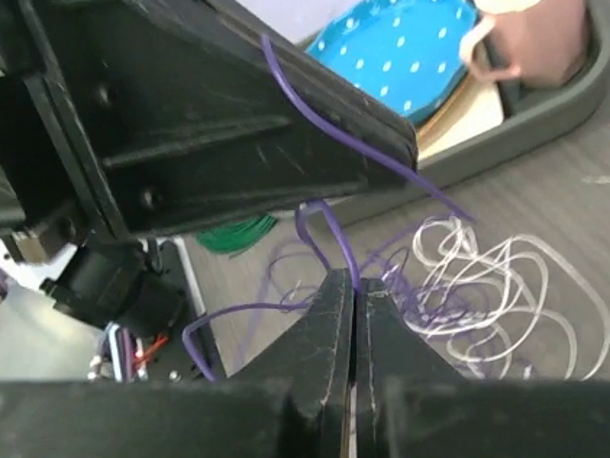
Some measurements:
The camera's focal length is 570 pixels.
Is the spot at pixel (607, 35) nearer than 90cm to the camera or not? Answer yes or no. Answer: Yes
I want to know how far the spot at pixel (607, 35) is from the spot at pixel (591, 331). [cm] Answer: About 23.5cm
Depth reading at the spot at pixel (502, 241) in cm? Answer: About 46.0cm
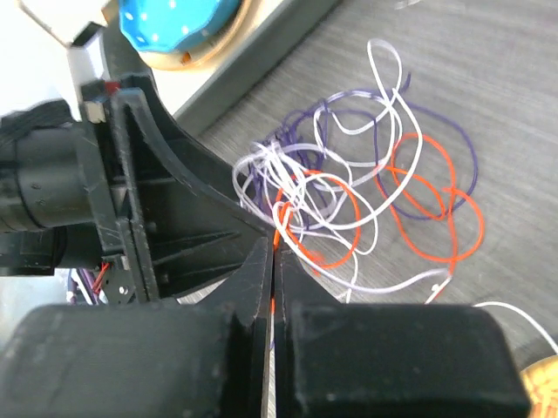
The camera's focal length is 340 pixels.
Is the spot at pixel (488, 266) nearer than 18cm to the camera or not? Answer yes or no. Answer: No
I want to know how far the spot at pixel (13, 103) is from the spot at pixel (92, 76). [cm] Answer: About 54.6cm
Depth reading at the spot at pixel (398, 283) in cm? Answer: About 25.9cm
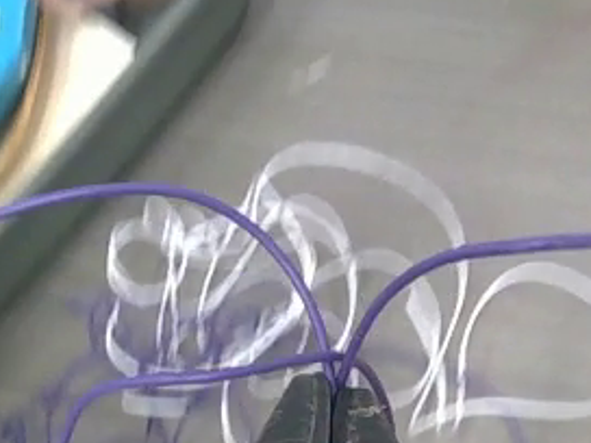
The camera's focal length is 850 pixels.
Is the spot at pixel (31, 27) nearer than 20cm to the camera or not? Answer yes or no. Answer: No
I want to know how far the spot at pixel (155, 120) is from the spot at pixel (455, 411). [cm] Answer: About 22.7cm
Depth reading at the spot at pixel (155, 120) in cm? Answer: About 47.4cm
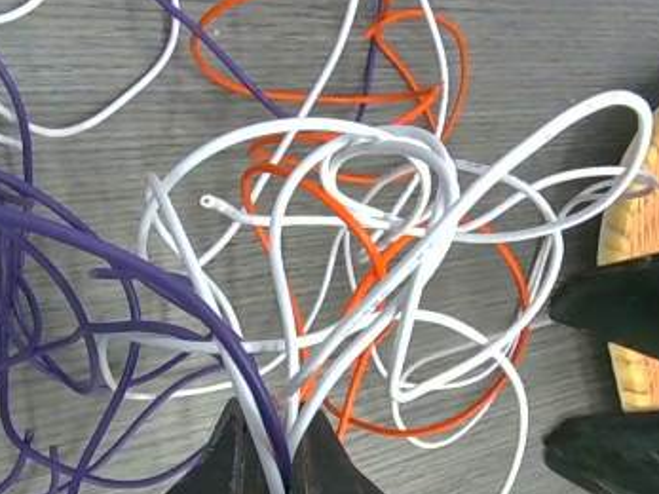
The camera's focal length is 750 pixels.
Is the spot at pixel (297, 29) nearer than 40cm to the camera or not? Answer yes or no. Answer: Yes
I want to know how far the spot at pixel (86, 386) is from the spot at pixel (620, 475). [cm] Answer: About 13.0cm
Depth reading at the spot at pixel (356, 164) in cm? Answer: About 23.3cm
